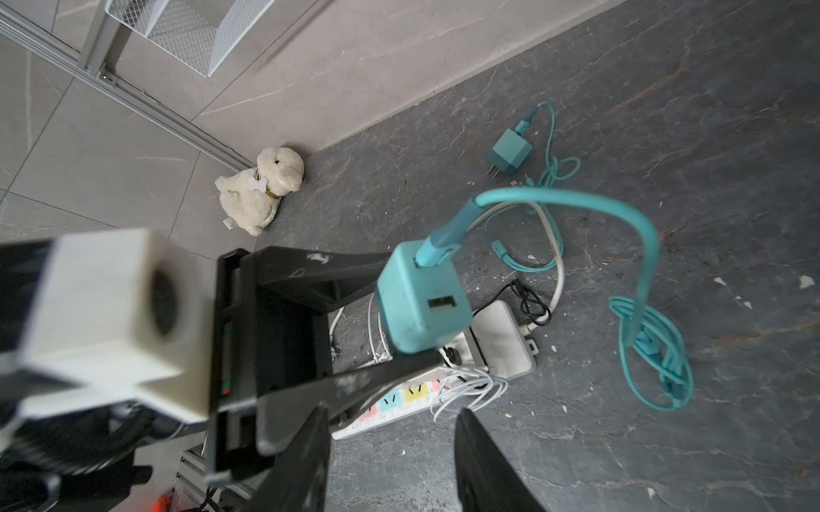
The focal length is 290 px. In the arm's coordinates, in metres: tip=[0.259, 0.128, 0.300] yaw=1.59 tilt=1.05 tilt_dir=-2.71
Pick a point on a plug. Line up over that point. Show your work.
Plug: at (422, 301)
Going straight down, the gripper lands at: (542, 407)
Error right in the image ≈ 0.010 m (measured parallel to the ground, though from here the point appears left of the landing spot)
Error up in the image ≈ 0.038 m
Image right, in the arm's axes = (cos(yaw), sin(yaw)) = (cos(1.59), sin(1.59)) = (-0.019, 1.000)
Image up, in the arm's axes = (-sin(yaw), cos(yaw)) = (-1.000, -0.019)
Move = error right × image right + error up × image up = 0.010 × (-0.019, 1.000) + 0.038 × (-1.000, -0.019) = (-0.038, 0.009) m
Target = tip + move = (0.259, 0.128) + (-0.038, 0.009) = (0.221, 0.137) m
Length of the move = √((-0.038)² + 0.009²) = 0.039 m
Lined up already (within 0.02 m)? 0.039 ≥ 0.02, so no
